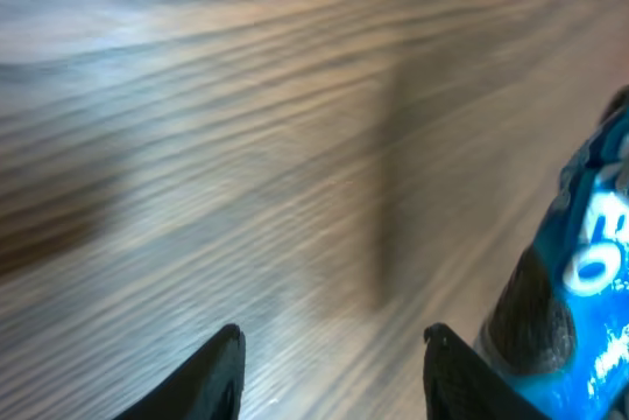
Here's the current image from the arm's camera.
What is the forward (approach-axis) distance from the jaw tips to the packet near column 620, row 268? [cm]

approximately 1.6 cm

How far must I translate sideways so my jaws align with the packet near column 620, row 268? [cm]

right: 8.2 cm

